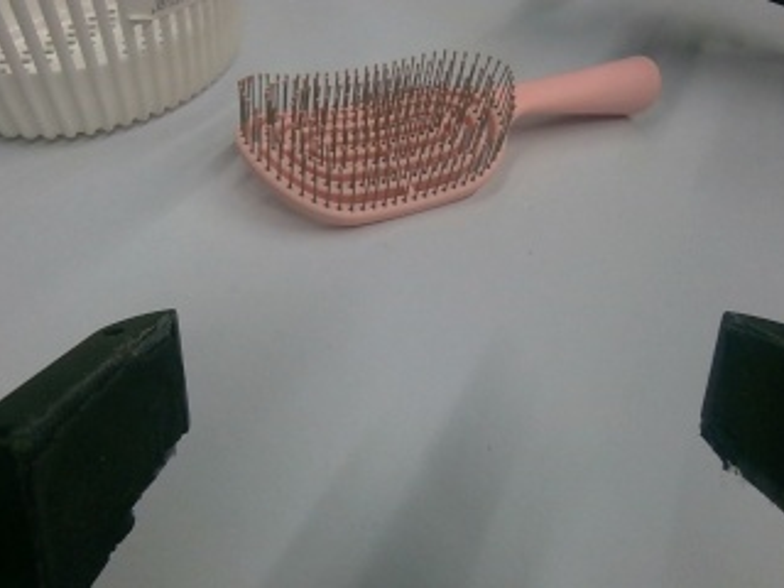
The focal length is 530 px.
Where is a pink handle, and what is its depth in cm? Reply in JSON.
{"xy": [611, 89], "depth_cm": 27.2}
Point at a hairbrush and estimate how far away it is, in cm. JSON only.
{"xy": [373, 140], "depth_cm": 23.0}
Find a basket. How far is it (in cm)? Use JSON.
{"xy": [23, 67], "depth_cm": 18.6}
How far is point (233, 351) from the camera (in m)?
0.170
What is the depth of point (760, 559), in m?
0.154
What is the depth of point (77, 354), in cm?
7.5
